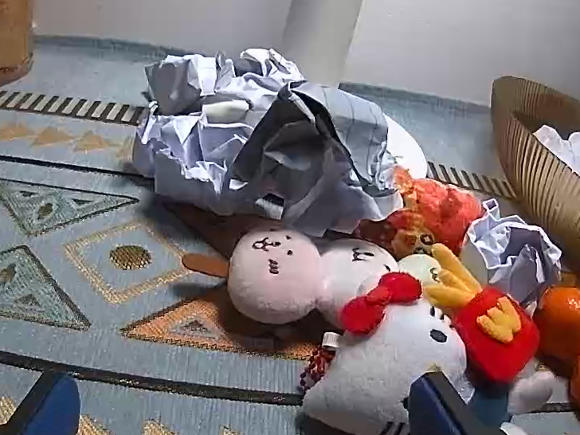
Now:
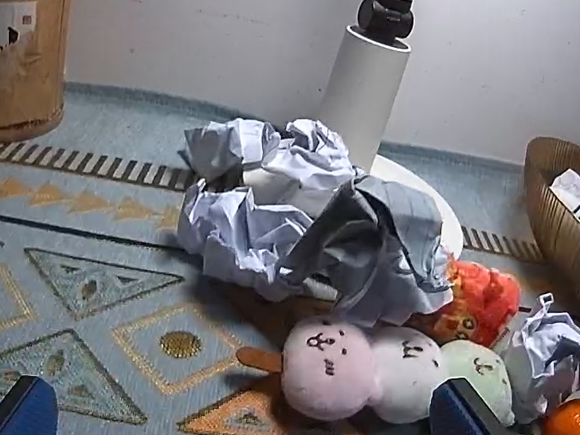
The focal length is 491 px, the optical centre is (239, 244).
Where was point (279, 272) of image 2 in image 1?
[228, 185]
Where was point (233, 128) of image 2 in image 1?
[190, 60]
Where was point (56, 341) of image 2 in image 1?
[8, 256]
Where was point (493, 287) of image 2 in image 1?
[450, 201]
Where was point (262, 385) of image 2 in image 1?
[210, 295]
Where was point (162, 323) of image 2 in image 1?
[114, 238]
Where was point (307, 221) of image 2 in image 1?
[250, 131]
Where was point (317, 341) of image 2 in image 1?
[263, 244]
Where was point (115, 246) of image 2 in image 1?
[73, 173]
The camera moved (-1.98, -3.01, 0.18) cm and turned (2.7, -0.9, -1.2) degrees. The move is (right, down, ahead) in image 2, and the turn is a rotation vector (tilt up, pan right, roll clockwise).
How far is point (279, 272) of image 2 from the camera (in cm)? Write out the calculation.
In image 1: (228, 185)
Lens distortion: small
With the camera's turn undone = (228, 185) rotated by (-2.7, 0.9, 1.2) degrees = (237, 208)
Shift in y = 208 - 272 = -64 px
Pixels from centre = 208 - 244 = -36 px
Depth = (focal length * move down - pixels from centre * move ahead) / shift = (491 * (-3.01) - (-36) * 0.18) / (-64) = (-1477.91 - (-6.48)) / (-64) = -1471.43 / (-64) = 23.0 cm
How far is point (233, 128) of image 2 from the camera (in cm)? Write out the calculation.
In image 1: (190, 60)
Lens distortion: too large to triangulate
Depth by eye: about 29.0 cm
